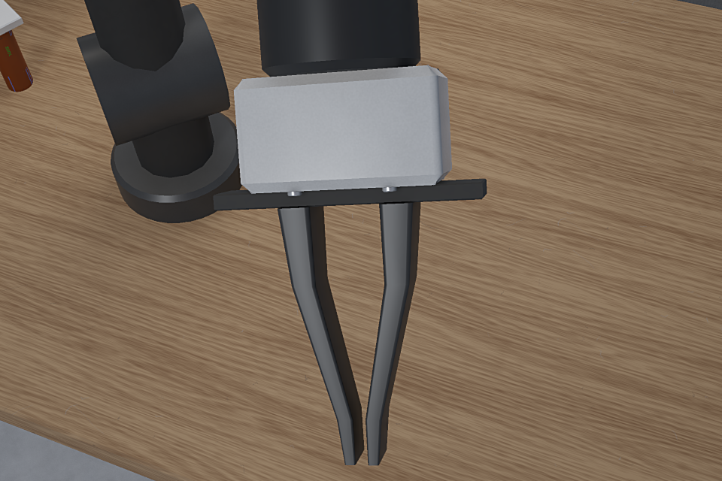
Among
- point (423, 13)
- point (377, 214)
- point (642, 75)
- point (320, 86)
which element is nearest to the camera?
point (320, 86)

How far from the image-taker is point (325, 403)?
0.667 m

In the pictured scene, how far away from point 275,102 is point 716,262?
1.687 ft

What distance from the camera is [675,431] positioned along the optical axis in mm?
646

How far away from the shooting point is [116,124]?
67.0 centimetres

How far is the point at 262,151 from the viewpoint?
32.5cm

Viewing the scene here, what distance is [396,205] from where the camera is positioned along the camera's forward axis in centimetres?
32.2

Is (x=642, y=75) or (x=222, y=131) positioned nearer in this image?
(x=222, y=131)

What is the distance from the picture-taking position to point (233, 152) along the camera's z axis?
2.513ft

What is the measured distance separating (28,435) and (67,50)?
26.62 inches

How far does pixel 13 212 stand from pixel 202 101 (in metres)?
0.214

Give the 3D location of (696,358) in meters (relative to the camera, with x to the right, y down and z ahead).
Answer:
(0.245, 0.086, 0.679)

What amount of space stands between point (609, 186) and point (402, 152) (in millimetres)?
501

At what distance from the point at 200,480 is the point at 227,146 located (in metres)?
0.276

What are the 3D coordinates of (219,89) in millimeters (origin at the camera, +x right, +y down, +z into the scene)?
(-104, -112, 685)

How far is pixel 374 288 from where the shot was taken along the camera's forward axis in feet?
2.377

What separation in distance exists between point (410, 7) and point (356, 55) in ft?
0.094

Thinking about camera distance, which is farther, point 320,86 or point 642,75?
point 642,75

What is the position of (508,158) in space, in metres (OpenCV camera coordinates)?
(0.126, -0.070, 0.798)

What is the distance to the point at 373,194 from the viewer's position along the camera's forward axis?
326 millimetres

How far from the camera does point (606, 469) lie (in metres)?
0.632

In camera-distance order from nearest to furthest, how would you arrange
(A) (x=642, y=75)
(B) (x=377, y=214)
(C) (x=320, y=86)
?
(C) (x=320, y=86) < (B) (x=377, y=214) < (A) (x=642, y=75)
